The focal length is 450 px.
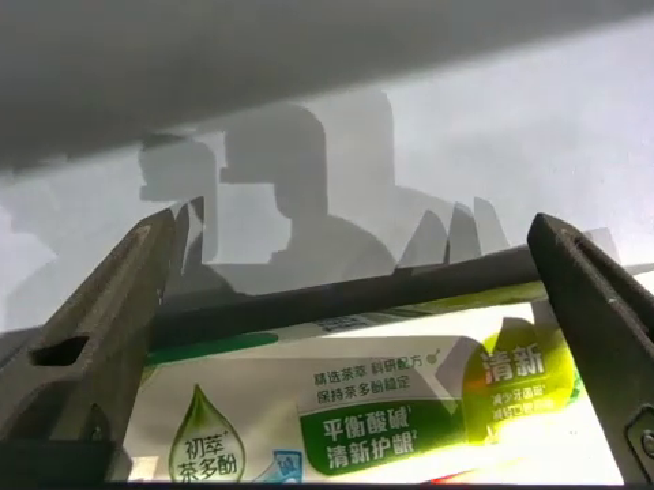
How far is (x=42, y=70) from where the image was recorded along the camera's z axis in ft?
0.507

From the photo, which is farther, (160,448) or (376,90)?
(376,90)

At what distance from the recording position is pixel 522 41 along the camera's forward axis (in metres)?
0.174

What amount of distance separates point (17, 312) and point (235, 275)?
74 millimetres

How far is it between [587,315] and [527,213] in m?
0.073

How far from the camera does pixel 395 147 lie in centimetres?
16.7

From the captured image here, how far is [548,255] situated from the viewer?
4.70 inches

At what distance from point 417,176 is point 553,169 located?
2.08 inches

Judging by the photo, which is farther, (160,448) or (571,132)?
(571,132)

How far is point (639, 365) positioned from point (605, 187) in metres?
0.109

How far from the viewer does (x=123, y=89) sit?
0.519 feet

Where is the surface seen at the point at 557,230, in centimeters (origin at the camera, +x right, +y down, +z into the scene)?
(6.1, -0.4, 11.8)

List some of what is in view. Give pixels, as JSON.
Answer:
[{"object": "toothpaste box", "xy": [361, 407]}]

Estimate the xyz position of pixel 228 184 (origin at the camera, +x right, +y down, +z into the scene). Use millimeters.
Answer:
(-35, -22, 160)

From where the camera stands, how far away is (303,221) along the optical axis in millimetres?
161

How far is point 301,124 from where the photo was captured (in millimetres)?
165

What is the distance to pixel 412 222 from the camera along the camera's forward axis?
165mm
